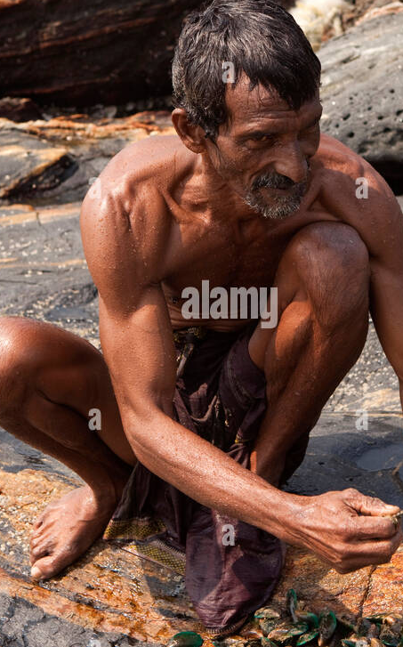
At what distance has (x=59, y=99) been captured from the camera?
9.95 meters

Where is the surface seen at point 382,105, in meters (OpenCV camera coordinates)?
(1.07, -1.28, 6.87)

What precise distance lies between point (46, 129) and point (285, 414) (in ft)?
16.0

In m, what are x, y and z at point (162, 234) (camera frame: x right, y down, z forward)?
(-0.12, -0.26, 3.48)

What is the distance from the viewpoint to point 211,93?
3.09 meters

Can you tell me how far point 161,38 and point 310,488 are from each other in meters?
6.29

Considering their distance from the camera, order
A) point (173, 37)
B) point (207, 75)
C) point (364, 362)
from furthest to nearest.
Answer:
point (173, 37) > point (364, 362) > point (207, 75)

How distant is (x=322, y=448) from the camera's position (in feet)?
14.6

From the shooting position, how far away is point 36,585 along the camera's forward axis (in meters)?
3.83

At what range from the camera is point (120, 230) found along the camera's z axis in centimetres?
341

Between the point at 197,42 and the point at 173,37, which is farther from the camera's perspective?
the point at 173,37

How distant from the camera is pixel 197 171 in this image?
3.48 meters

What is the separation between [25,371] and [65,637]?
33.2 inches

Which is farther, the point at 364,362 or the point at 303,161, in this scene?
the point at 364,362

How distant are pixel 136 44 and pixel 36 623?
6831 millimetres

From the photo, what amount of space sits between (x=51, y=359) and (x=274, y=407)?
71 centimetres

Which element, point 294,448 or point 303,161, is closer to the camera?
point 303,161

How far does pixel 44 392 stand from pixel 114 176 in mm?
717

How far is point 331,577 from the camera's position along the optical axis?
373cm

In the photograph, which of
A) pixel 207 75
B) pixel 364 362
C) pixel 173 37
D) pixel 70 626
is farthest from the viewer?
pixel 173 37

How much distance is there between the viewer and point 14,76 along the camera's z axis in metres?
9.87

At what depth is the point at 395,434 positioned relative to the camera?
14.8ft

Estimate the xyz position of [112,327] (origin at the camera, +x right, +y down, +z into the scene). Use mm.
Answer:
(-260, 11, 3433)
